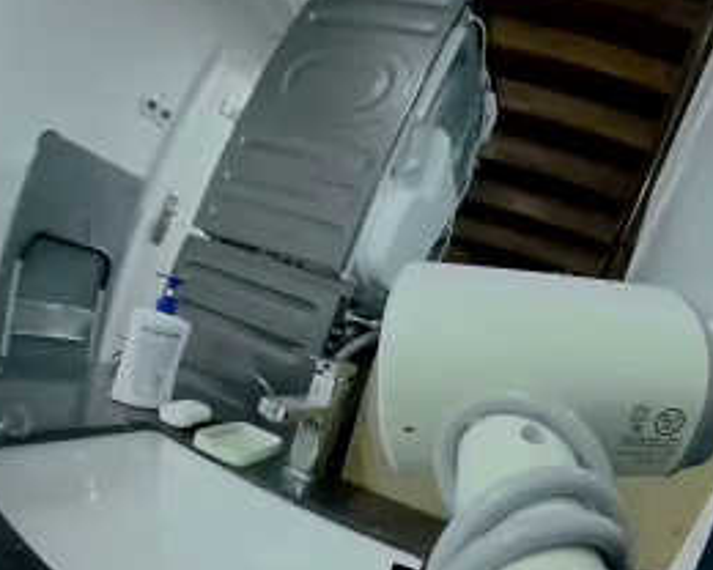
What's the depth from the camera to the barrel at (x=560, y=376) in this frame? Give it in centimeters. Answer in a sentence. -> Along the camera's viewing axis, the barrel at (x=560, y=376) is 11.6 centimeters out.
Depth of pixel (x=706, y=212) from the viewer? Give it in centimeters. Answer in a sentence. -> The z-distance from the camera to pixel (x=706, y=212) is 95.4 centimeters.
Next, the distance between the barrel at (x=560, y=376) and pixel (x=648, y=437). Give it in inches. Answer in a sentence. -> Between the barrel at (x=560, y=376) and pixel (x=648, y=437), the distance is 1.5 inches.
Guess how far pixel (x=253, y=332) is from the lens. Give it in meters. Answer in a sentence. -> Seen from the camera, pixel (x=253, y=332) lies at a depth of 1.039 meters.
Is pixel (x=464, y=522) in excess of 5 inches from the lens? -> no
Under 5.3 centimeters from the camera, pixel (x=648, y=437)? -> no
